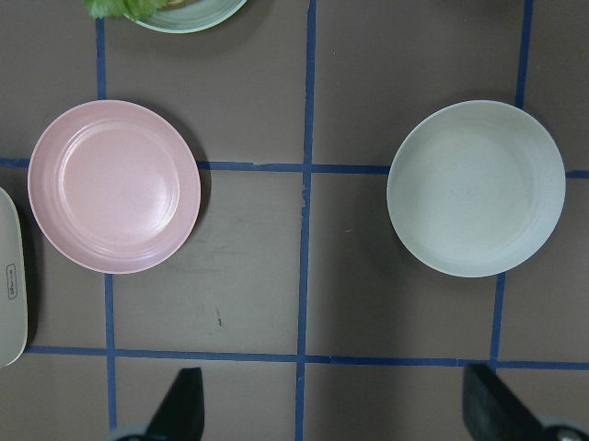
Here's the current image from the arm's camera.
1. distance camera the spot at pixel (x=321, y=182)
About 52.4 centimeters from the camera.
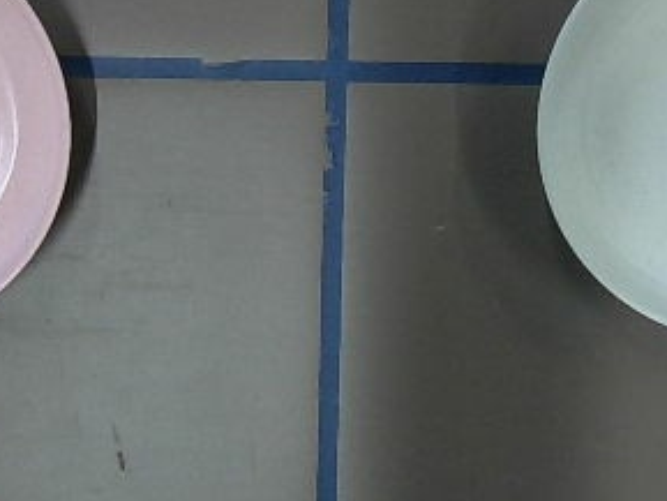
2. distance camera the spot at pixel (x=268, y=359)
About 55.0 centimeters from the camera.
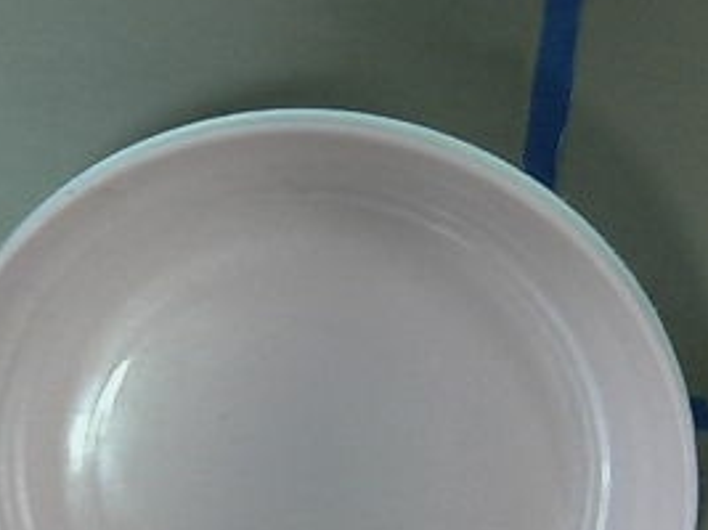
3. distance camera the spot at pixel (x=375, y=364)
About 34.7 centimeters from the camera.
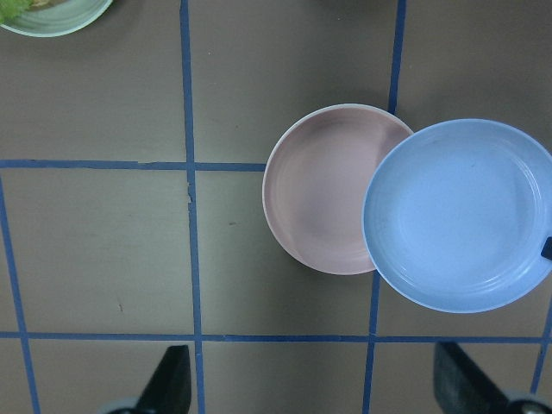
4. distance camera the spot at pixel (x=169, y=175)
About 51.3 centimeters from the camera.
